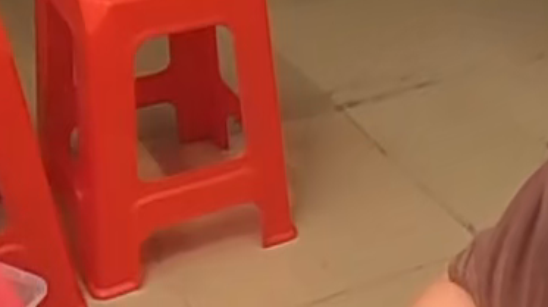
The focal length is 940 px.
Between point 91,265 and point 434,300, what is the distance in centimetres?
114.2

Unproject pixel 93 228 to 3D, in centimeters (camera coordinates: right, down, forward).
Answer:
(-28.4, 11.7, 147.3)

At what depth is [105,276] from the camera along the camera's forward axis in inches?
59.89

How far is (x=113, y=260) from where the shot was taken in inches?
59.32

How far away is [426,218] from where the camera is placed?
1617 mm

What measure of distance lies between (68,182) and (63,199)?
2.6 cm

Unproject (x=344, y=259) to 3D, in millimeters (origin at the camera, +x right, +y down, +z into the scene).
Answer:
(111, 166, 1474)

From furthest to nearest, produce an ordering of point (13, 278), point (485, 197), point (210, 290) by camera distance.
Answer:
point (485, 197), point (210, 290), point (13, 278)

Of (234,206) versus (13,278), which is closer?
(13,278)

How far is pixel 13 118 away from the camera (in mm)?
1262

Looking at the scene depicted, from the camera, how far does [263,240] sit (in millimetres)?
1510

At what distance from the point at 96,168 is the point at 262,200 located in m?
0.267

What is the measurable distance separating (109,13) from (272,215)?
1.470 feet

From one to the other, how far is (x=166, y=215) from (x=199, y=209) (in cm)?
5.0

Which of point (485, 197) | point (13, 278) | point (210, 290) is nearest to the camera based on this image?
point (13, 278)

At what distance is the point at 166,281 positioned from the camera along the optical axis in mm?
1401

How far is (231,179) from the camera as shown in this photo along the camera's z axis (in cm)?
142.3

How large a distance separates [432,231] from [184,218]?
42.0 cm

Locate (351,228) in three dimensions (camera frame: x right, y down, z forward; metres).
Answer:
(0.128, 0.124, 1.548)

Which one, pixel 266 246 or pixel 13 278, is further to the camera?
pixel 266 246

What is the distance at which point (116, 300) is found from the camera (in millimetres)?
1386

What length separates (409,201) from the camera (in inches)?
64.58
